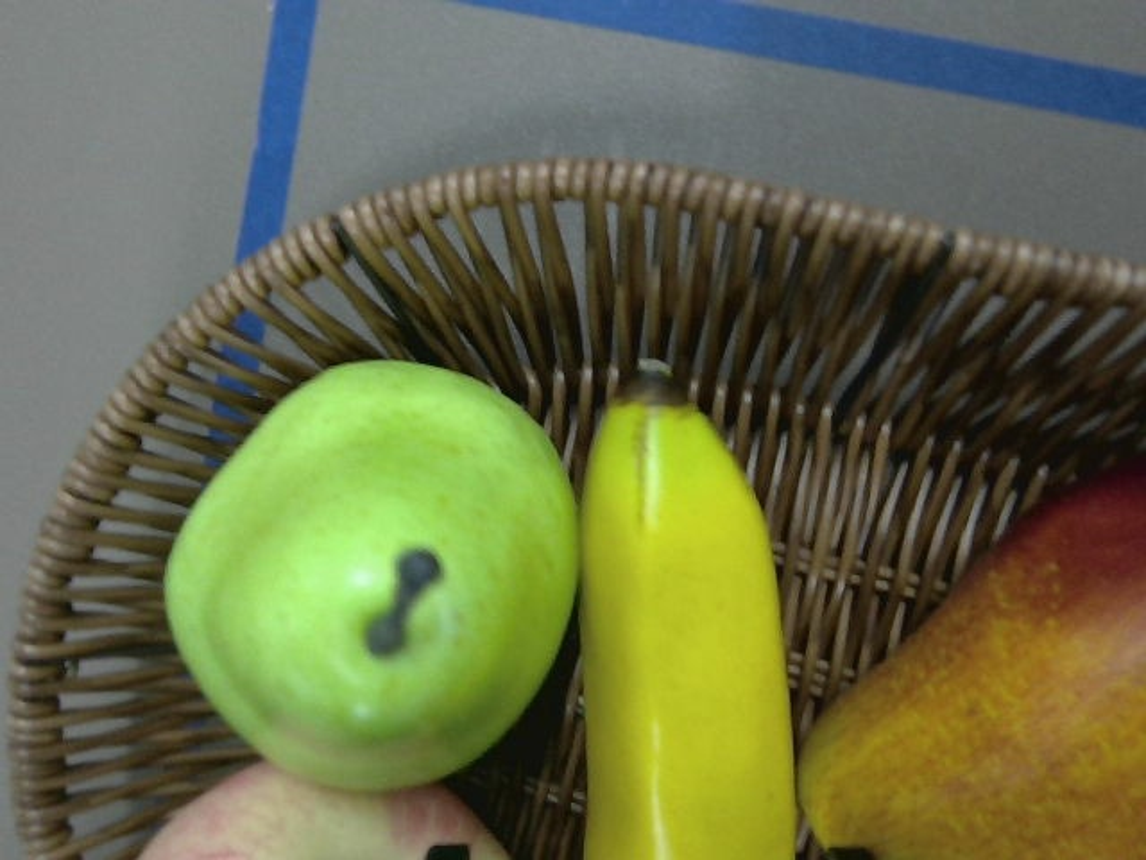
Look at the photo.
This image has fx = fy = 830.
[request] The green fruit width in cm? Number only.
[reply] 7.3
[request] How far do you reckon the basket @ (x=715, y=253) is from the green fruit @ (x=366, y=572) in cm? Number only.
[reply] 8.5
